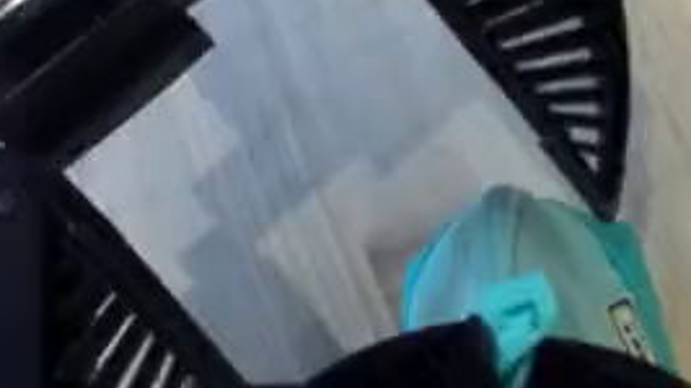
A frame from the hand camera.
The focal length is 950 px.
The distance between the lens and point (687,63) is 329 mm.
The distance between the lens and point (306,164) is 356 mm.
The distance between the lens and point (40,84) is 203 mm.
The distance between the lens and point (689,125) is 324 mm.
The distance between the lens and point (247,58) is 371 mm.
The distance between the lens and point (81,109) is 210 mm.
